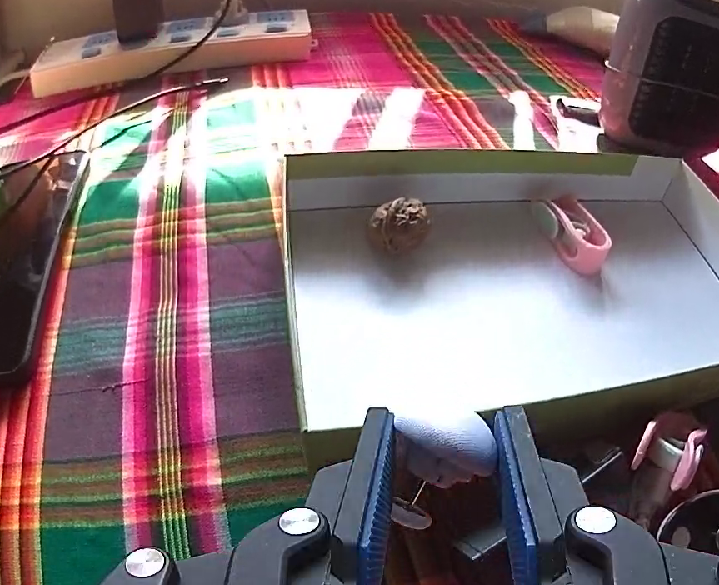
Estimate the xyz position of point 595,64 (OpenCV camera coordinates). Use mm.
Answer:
(246, -249, 472)

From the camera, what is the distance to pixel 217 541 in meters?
0.156

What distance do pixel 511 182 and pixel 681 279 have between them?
11.3 cm

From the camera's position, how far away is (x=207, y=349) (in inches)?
8.19

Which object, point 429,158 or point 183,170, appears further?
point 183,170

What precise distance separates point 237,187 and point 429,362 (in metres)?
0.151

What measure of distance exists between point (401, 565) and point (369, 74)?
1.184 ft

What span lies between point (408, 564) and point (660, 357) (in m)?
0.151

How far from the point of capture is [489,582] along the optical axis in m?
0.128

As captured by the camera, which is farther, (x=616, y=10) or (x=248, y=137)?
(x=616, y=10)

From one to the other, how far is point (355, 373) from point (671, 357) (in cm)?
14.9

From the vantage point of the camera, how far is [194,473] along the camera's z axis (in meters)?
0.171

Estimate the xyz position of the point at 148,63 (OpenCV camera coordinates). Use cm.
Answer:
(-18.3, -18.7, 37.5)

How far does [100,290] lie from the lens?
0.227 meters

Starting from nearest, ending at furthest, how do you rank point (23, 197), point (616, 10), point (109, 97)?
point (23, 197), point (109, 97), point (616, 10)

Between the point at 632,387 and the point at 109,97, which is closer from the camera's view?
the point at 632,387

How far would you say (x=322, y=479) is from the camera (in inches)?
3.60

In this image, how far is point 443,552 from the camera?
0.155 meters

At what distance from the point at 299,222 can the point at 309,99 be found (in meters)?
0.139

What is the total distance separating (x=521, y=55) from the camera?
0.463 m

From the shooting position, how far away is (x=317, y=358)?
0.672ft

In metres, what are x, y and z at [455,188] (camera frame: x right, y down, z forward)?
(0.051, -0.056, 0.268)

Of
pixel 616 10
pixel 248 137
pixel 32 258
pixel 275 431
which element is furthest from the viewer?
pixel 616 10
